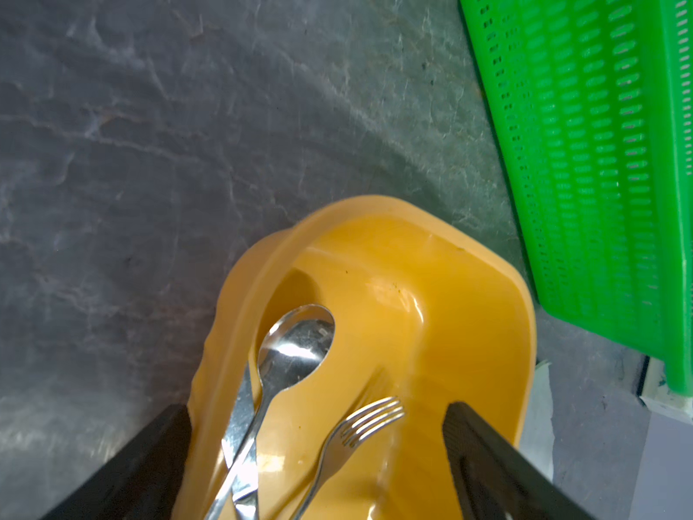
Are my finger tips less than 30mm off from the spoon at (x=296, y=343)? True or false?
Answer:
false
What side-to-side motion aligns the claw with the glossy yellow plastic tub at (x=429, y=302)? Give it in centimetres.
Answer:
7.7cm to the right
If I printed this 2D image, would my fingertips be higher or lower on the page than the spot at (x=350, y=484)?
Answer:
higher
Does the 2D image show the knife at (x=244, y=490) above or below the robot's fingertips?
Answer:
below
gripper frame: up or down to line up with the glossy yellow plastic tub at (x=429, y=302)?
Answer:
down
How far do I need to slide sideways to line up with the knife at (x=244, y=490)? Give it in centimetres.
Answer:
3.1cm to the left
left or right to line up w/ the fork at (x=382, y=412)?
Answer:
right
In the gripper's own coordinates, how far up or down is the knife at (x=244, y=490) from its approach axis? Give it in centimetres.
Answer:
7.2cm down
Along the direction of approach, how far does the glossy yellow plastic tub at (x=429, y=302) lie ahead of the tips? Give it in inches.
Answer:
~3.6in
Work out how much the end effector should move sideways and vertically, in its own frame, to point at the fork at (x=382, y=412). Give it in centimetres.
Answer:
4.7cm to the right; 7.8cm down
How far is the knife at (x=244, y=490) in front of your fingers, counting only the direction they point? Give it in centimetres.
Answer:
~1.8cm
